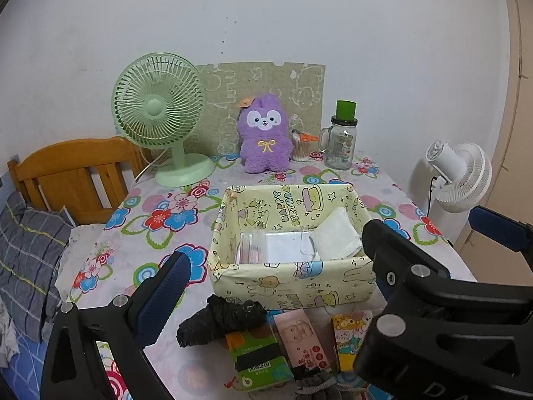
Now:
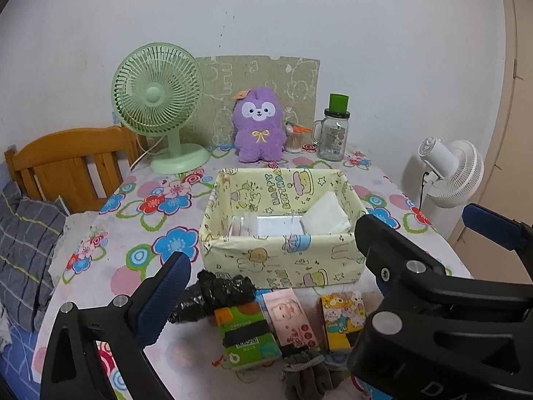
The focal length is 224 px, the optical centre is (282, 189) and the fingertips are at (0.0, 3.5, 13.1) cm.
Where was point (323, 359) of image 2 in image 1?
[335, 381]
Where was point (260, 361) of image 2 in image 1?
[272, 384]
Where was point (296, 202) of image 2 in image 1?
[305, 218]
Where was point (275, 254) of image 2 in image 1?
[286, 281]
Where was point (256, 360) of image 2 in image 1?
[269, 383]
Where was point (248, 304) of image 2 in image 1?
[260, 328]
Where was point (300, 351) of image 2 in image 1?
[312, 375]
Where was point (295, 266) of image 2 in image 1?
[307, 290]
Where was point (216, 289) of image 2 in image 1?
[226, 314]
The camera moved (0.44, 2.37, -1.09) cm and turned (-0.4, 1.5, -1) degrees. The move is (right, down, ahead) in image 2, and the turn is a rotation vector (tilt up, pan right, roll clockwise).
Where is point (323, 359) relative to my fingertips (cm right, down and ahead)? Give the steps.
Same point in image 1: (335, 381)
Lens distortion: too large to triangulate
Depth ≈ 16.8 cm
Right of the camera ≈ 4.0 cm
Down from the camera ≈ 16.4 cm
From the fingertips = (right, down, depth) − fingertips = (4.0, 16.4, 16.8) − (0.0, 3.5, 13.1) = (4.0, 12.9, 3.7) cm
If I closed now, would that point be between the fingertips? no
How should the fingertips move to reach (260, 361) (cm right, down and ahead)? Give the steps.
Same point in image 1: (272, 384)
Lens distortion: too large to triangulate
Depth ≈ 17.1 cm
Right of the camera ≈ -2.1 cm
Down from the camera ≈ 16.8 cm
From the fingertips = (right, down, depth) − fingertips = (-2.1, 16.8, 17.1) − (0.0, 3.5, 13.1) = (-2.1, 13.3, 4.0) cm
If I closed now, would that point be between the fingertips? no
